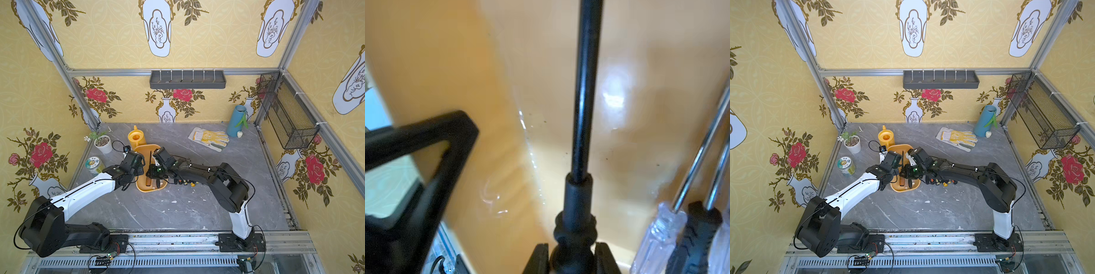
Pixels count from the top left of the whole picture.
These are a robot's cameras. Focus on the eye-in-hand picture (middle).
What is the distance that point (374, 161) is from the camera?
90 millimetres

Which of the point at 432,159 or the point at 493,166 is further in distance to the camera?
the point at 493,166

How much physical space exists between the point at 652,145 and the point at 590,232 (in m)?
0.06

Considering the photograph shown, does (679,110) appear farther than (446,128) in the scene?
No

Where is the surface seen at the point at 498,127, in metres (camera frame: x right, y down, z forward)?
(-0.031, -0.006, 0.134)

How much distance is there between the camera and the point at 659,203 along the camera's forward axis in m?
0.12

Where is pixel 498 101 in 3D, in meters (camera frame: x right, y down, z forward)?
(-0.031, -0.022, 0.134)

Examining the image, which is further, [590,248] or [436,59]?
[436,59]

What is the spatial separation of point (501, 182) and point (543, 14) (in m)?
0.10

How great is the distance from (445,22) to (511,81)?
4.4cm

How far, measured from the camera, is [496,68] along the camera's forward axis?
13.0cm

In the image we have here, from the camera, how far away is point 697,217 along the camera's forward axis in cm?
9.2

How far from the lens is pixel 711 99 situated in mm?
79

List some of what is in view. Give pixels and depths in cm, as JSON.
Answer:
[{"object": "screwdriver", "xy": [585, 69], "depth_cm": 5.7}]

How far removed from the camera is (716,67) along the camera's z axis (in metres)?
0.07

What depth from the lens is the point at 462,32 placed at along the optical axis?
113mm

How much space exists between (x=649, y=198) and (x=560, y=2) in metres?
0.12

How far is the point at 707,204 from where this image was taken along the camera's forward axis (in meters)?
0.09
